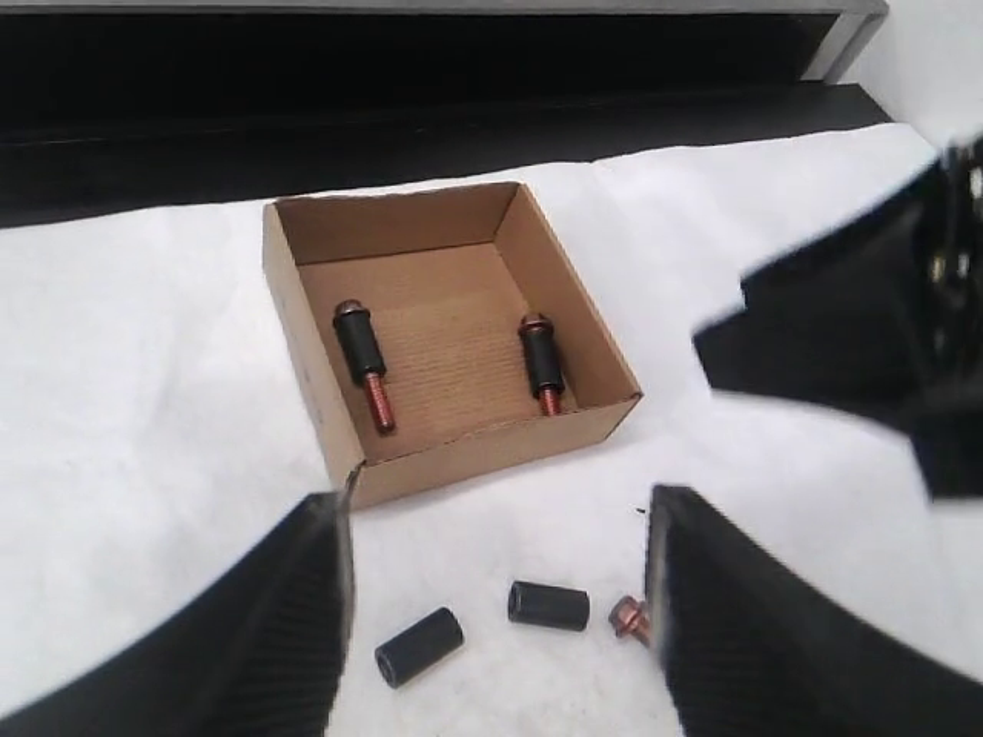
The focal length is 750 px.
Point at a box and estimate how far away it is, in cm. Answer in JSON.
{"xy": [492, 455], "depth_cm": 36.4}
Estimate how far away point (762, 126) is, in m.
0.67
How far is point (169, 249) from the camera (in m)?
0.41
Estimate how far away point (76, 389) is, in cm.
35.3
